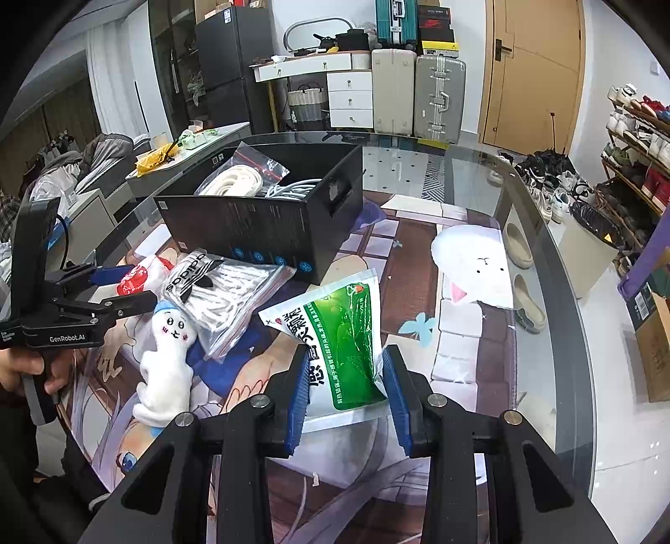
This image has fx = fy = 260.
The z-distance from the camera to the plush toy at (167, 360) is 13 cm.
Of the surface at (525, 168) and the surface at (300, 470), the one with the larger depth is the surface at (525, 168).
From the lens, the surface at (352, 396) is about 12 cm away.
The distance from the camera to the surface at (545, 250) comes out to 24 cm.
